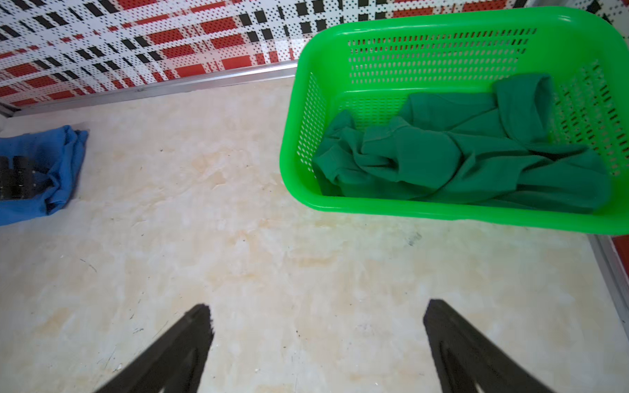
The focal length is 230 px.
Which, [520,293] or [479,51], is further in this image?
[479,51]

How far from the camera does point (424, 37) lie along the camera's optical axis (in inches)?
12.61

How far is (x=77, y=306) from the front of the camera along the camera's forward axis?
37.6 centimetres

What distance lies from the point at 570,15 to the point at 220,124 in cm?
52.0

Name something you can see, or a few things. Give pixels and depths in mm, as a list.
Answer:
- bright green basket (413,208): 229 mm

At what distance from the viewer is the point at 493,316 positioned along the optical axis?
271 millimetres

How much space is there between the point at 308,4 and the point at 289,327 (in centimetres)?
48.4

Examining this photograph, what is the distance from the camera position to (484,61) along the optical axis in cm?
33.2

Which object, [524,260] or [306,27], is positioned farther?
[306,27]

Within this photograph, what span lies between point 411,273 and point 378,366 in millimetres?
109

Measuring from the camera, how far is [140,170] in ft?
1.457

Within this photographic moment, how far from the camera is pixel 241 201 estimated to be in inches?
15.04

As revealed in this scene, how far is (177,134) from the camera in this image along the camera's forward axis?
457 millimetres

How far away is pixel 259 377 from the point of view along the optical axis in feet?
0.975

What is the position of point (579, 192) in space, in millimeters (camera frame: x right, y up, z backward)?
(272, 4, -236)

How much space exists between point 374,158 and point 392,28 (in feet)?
0.580

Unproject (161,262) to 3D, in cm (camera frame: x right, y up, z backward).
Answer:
(-23.9, -9.6, -37.3)

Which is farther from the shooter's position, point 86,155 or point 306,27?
point 86,155
